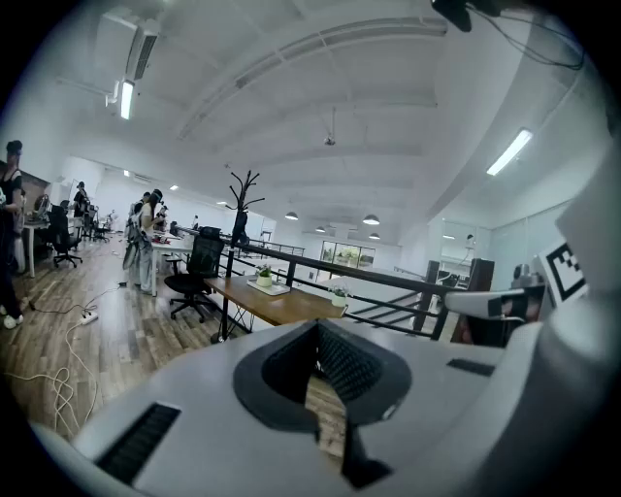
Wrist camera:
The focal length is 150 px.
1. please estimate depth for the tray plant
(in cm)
114.9 centimeters
